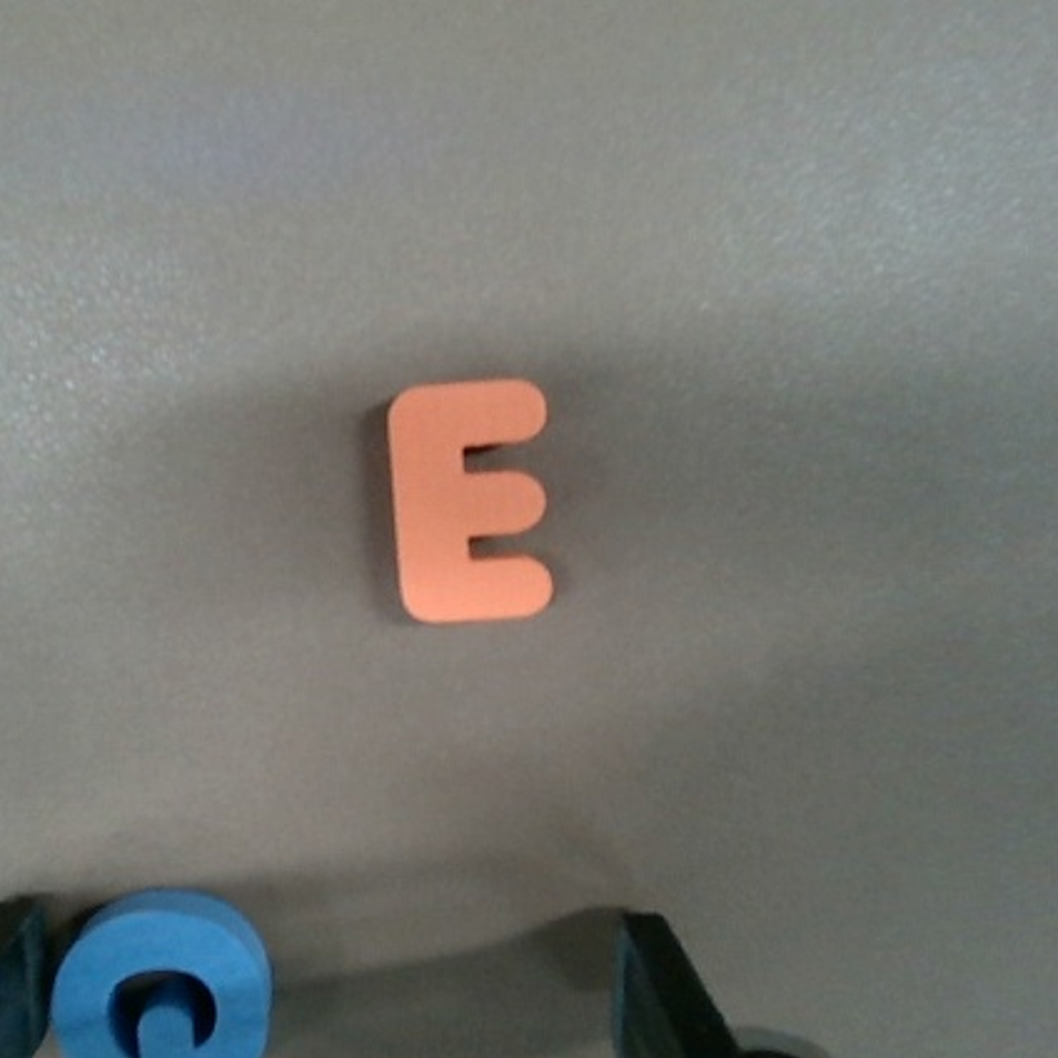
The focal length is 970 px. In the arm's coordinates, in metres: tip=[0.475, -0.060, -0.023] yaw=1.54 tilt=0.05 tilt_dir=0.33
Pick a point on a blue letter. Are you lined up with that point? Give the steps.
Blue letter: at (165, 996)
Spot straight below the gripper: (331, 957)
Error right in the picture ≈ -0.023 m
Error up in the picture ≈ 0.005 m, after correcting for the viewing angle (in raw pixels, the point is below the landing spot)
Picture right, in the arm's axes = (cos(yaw), sin(yaw)) = (cos(1.54), sin(1.54)) = (0.031, 1.000)
Picture up, in the arm's axes = (-sin(yaw), cos(yaw)) = (-1.000, 0.031)
Move = error right * picture right + error up * picture up = -0.023 * (0.031, 1.000) + 0.005 * (-1.000, 0.031) = (-0.006, -0.023) m
Target = tip + move = (0.475, -0.060) + (-0.006, -0.023) = (0.469, -0.083) m
Distance to move = sqrt((-0.006)^2 + (-0.023)^2) = 0.024 m
Lined up (within 0.02 m)? 0.024 >= 0.02, so no
